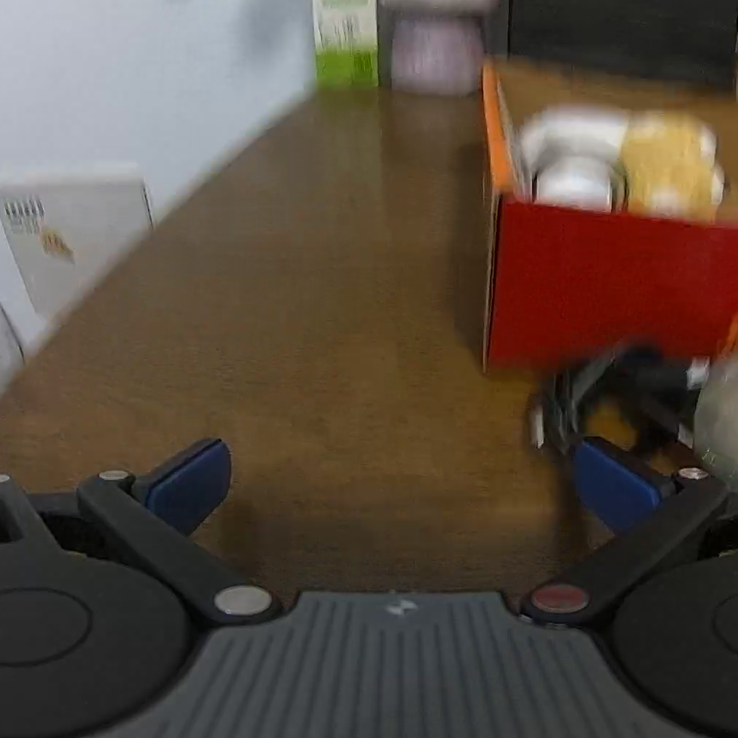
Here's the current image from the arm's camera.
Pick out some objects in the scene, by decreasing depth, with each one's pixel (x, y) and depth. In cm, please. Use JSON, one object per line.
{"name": "white tape roll", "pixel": [559, 130], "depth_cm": 30.4}
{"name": "black headphones", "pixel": [657, 393], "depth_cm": 16.9}

